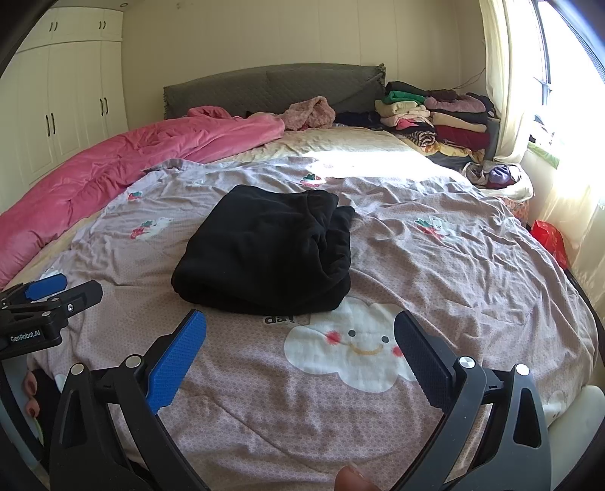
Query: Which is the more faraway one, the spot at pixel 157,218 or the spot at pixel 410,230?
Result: The spot at pixel 157,218
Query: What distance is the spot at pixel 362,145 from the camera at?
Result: ~41.5 inches
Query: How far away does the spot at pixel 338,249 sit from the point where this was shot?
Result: ~9.7 inches
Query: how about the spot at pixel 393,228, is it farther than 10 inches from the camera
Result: Yep
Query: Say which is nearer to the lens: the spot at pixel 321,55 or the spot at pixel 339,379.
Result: The spot at pixel 339,379
